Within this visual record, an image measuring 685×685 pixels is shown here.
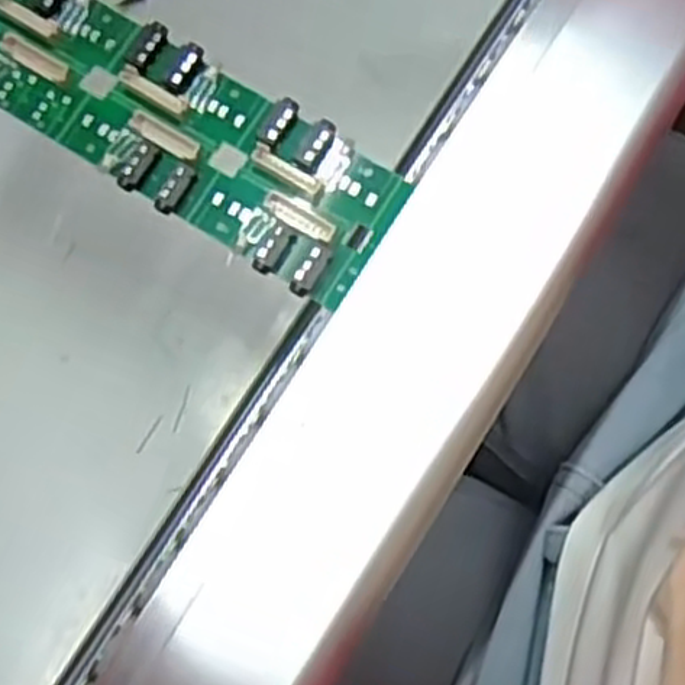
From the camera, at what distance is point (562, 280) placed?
280 millimetres

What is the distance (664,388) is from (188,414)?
18.7 centimetres

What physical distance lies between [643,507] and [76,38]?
0.23 meters

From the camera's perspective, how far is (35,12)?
0.943 ft

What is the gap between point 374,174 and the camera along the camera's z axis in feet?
0.92

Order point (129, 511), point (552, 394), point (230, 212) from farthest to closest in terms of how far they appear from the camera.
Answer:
1. point (552, 394)
2. point (129, 511)
3. point (230, 212)

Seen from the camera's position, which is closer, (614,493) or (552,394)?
(614,493)

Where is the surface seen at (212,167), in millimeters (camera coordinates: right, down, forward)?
(-35, -48, 280)

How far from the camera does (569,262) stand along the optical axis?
0.922ft

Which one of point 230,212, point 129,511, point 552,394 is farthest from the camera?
point 552,394

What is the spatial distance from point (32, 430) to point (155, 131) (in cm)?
14.0

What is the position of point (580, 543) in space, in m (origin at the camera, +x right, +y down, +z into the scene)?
(0.087, 0.073, 0.377)

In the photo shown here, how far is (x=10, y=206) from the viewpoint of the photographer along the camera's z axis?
374 mm

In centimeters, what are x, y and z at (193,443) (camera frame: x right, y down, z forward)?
(-5.4, 3.6, 37.4)

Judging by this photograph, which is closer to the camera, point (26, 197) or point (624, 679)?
point (624, 679)

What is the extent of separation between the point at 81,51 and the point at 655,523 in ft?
0.73

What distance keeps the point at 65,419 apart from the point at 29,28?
14.4 cm

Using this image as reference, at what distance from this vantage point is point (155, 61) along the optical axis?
28.5cm

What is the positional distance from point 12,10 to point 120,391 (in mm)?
142

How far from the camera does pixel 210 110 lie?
0.28 metres

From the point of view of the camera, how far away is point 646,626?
29.9cm

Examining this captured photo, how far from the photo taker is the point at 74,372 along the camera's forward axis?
37.5cm
